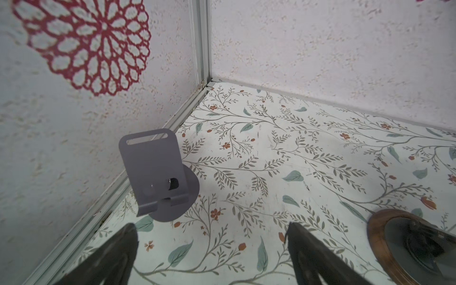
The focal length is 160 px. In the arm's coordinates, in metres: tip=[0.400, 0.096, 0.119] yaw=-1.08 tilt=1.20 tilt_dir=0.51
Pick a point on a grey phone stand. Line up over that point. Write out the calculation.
Grey phone stand: at (165, 183)
Spot straight below the gripper: (218, 262)
Gap right in the image ≈ -0.056 m
Gap up in the image ≈ 0.064 m
Image right, in the arm's axes = (cos(yaw), sin(yaw)) = (cos(-1.08), sin(-1.08)) = (0.471, -0.882)
Image up, in the arm's axes = (-sin(yaw), cos(yaw)) = (0.882, 0.471)
Move = gap right × image right + gap up × image up = -0.056 × (0.471, -0.882) + 0.064 × (0.882, 0.471) = (0.030, 0.080) m
Target = tip + move = (0.400, 0.096) + (0.030, 0.080) = (0.430, 0.176) m
Length of the move = √(0.030² + 0.080²) = 0.085 m
Lined up before the move (within 0.02 m)? 0.085 ≥ 0.02, so no
